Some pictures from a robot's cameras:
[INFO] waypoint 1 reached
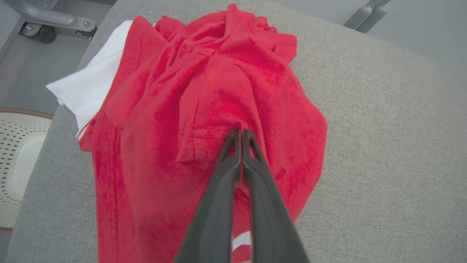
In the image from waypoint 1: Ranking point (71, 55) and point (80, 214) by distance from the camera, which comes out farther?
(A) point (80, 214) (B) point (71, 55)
(B) point (71, 55)
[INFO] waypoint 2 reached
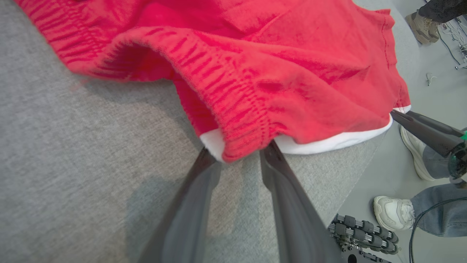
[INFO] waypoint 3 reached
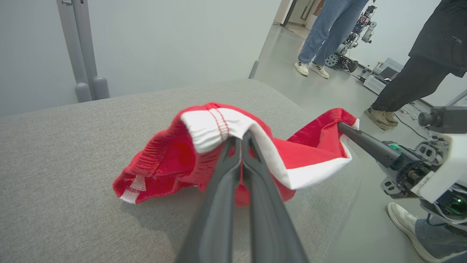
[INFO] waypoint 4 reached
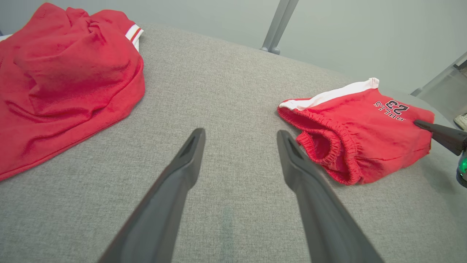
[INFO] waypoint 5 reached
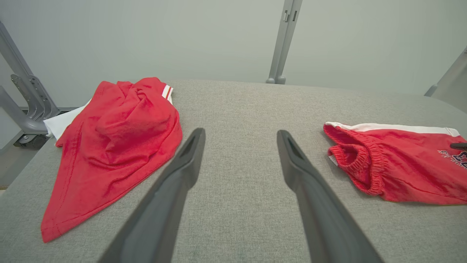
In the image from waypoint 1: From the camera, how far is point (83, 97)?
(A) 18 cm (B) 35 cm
(A) 18 cm
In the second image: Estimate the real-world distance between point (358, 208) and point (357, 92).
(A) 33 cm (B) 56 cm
(B) 56 cm
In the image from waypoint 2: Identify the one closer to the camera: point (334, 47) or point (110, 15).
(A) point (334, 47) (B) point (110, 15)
(B) point (110, 15)
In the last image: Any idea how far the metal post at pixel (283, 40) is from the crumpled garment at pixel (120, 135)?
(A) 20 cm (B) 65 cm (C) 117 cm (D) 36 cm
(B) 65 cm
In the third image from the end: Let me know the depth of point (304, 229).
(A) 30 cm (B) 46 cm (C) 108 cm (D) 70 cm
(A) 30 cm
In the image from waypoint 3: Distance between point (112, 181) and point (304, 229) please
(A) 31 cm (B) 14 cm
(A) 31 cm
